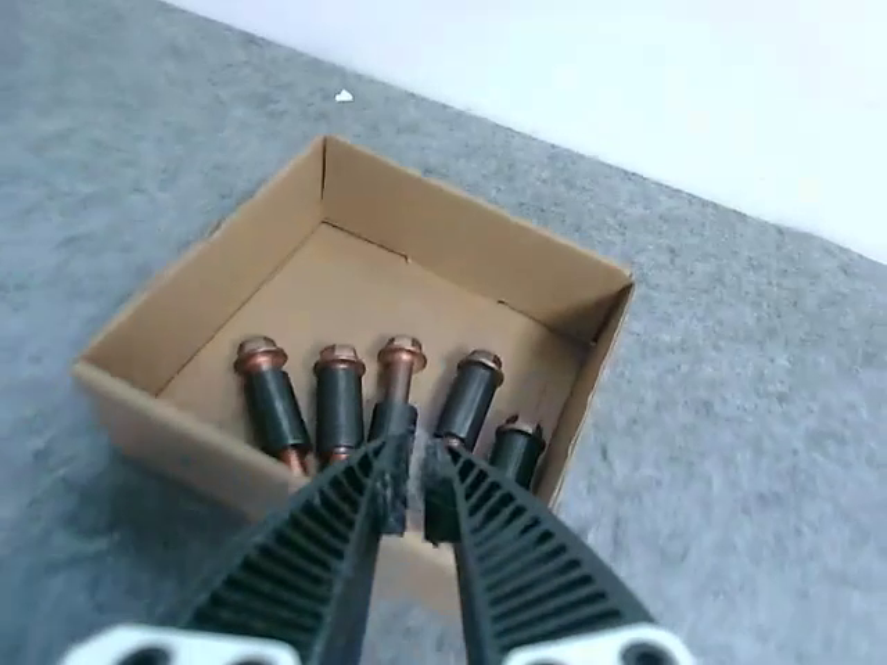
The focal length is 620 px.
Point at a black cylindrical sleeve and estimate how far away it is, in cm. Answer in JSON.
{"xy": [337, 410], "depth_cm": 23.7}
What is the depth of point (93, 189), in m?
0.302
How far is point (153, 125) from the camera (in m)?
0.338
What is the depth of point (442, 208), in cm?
28.1
